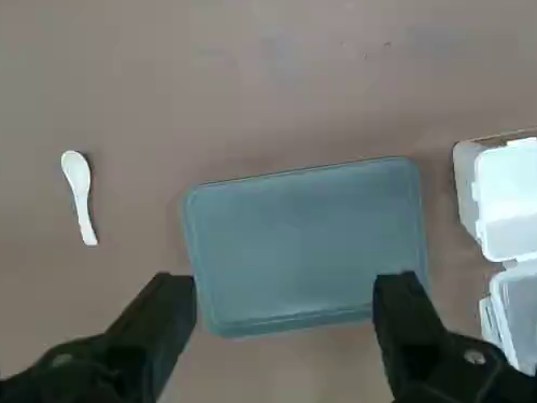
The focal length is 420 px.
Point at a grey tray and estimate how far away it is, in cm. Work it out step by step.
Position in the image: (306, 242)
Opposite edges: (190, 265), (424, 231)
Apparent size = √((424 − 190)² + (265 − 231)²) = 236 px
Real size ≈ 35.7 cm
Depth = focal length × real size / apparent size = 420 × 35.7 / 236 = 63.5 cm
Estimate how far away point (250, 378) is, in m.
0.681
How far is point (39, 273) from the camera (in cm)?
63.7
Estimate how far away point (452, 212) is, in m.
0.628
